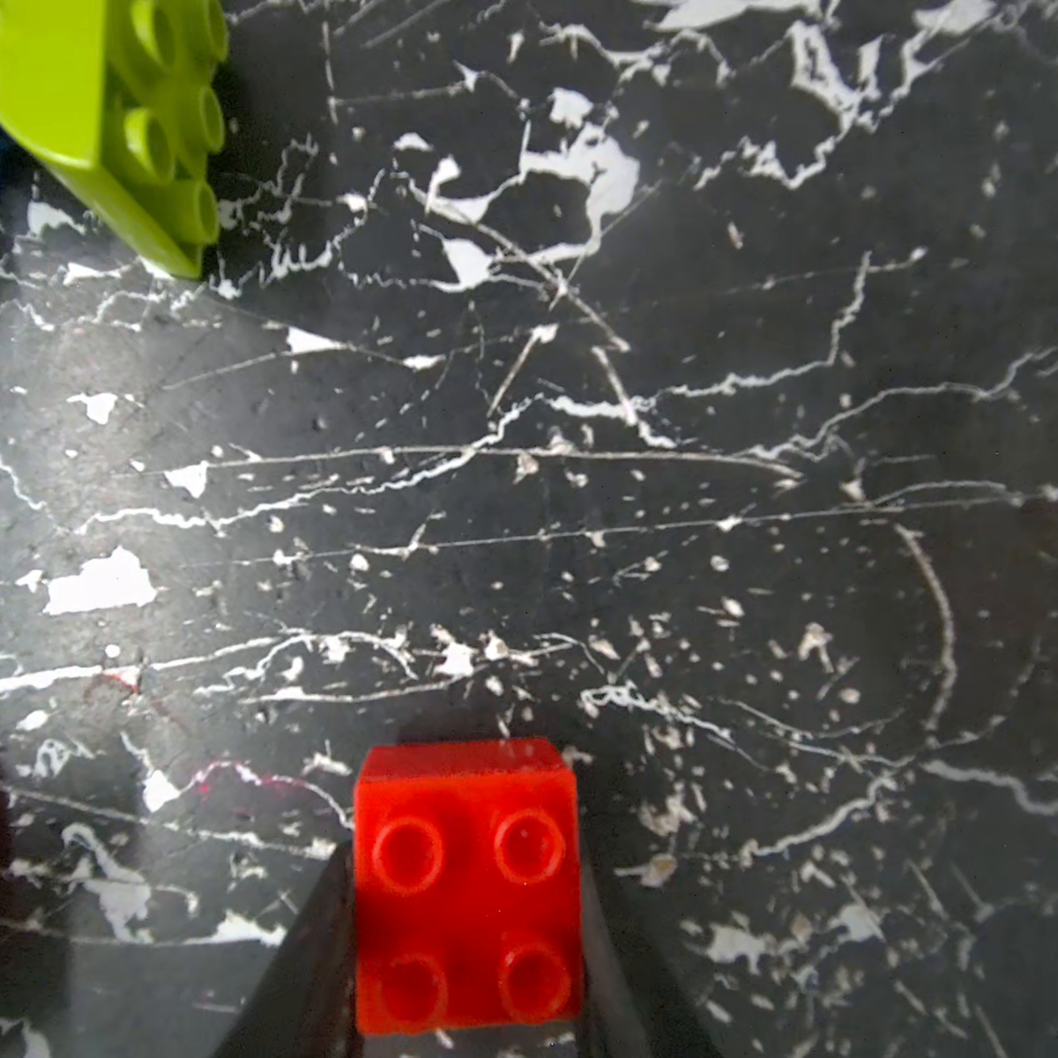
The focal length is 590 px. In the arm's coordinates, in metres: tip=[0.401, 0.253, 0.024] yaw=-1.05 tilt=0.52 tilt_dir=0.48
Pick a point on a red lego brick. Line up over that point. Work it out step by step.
Red lego brick: at (468, 884)
Spot straight below the gripper: (477, 876)
Gap right in the image ≈ -0.002 m
Gap up in the image ≈ 0.005 m
Image right, in the arm's axes = (cos(yaw), sin(yaw)) = (cos(-1.05), sin(-1.05)) = (0.498, -0.867)
Image up, in the arm's axes = (-sin(yaw), cos(yaw)) = (0.867, 0.498)
Move = gap right · image right + gap up · image up = -0.002 · (0.498, -0.867) + 0.005 · (0.867, 0.498) = (0.003, 0.004) m
Goal = tip + move = (0.401, 0.253) + (0.003, 0.004) = (0.404, 0.257) m
Length of the move = √(0.003² + 0.004²) = 0.005 m
Lined up before moving (within 0.02 m)? 0.005 < 0.02, so yes
